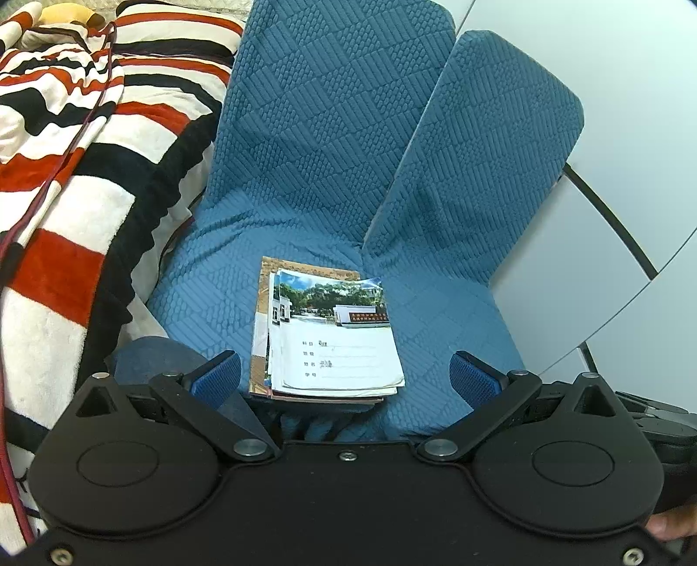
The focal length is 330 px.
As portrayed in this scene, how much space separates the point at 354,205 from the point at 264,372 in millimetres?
404

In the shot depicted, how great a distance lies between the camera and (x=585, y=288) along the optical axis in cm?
61.5

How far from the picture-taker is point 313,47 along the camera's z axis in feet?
1.56

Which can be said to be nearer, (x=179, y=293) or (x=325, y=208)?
(x=179, y=293)

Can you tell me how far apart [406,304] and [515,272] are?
1.313 ft

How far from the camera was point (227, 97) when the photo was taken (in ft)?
1.66

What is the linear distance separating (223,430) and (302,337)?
15.01 inches

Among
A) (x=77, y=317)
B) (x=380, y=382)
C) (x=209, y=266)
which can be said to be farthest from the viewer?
(x=209, y=266)

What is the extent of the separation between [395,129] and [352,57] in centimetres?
16.2

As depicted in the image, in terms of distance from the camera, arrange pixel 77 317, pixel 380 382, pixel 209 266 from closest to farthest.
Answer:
pixel 77 317, pixel 380 382, pixel 209 266

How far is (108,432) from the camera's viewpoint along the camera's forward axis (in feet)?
0.17

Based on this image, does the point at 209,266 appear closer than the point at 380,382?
No

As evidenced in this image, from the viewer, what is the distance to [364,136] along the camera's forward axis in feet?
1.92

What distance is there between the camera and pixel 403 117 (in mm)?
560

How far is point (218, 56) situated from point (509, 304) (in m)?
1.16

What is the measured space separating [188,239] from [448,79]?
545 mm

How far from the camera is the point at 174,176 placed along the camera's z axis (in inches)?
18.49

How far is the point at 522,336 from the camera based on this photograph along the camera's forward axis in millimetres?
777

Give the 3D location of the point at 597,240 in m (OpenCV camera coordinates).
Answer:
(0.581, -0.078, 0.588)

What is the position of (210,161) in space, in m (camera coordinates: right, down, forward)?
(-0.281, -0.232, 0.600)

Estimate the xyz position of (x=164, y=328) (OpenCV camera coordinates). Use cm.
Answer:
(-26.1, 7.9, 41.1)

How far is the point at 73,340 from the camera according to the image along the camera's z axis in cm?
22.8

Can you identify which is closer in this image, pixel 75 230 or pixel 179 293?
pixel 75 230
